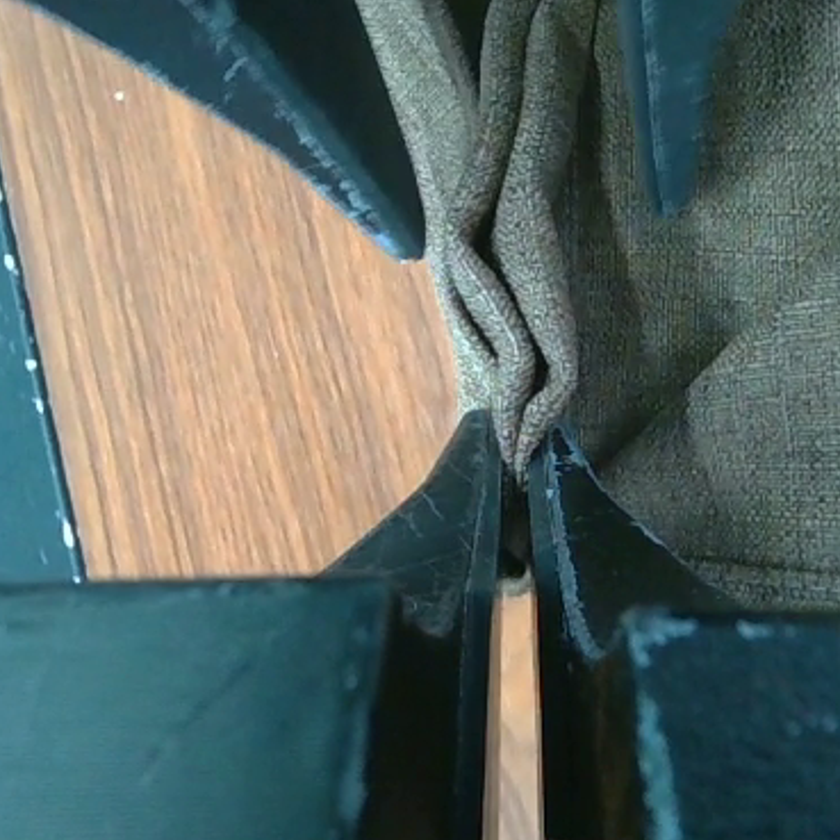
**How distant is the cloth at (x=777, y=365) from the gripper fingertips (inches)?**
~1.7 in

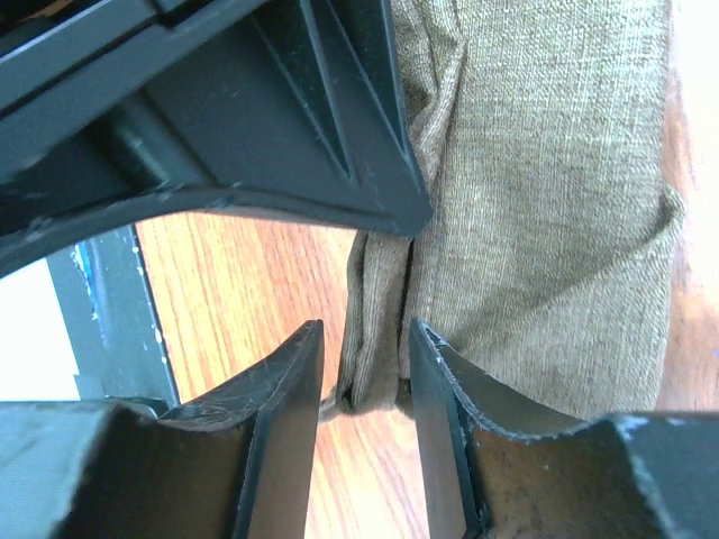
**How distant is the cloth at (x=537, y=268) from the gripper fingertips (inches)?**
~2.3 in

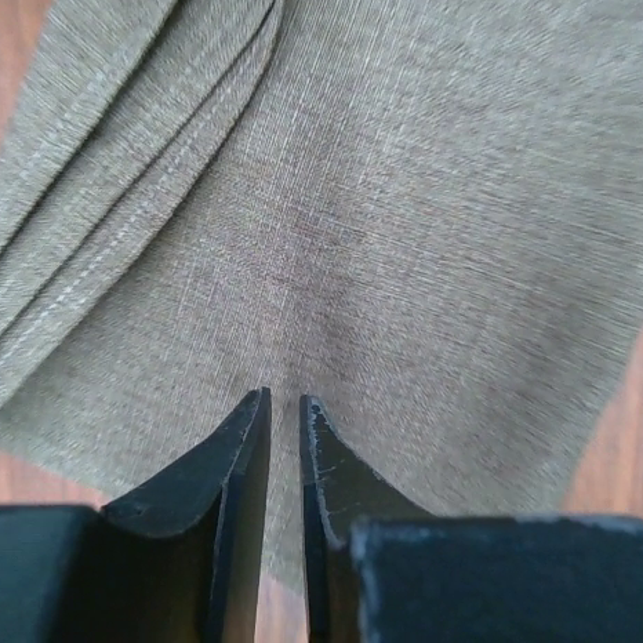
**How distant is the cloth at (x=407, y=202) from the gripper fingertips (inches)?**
~2.7 in

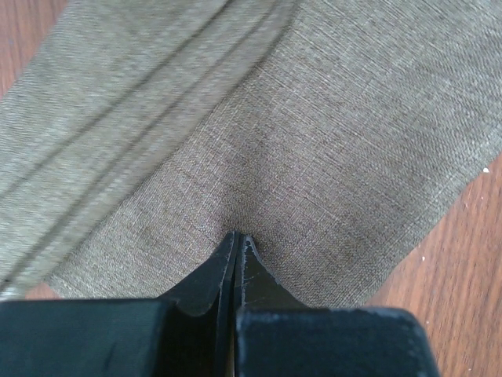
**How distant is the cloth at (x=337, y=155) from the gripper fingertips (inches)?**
~2.4 in

